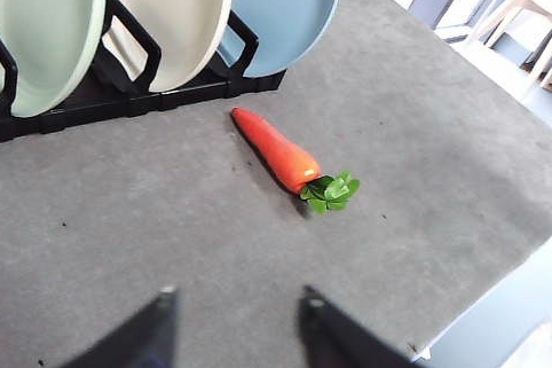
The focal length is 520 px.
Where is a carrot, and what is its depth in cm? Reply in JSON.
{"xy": [293, 164], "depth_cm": 55.0}
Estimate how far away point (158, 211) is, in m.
0.485
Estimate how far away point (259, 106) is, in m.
0.658
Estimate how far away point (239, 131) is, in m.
0.611
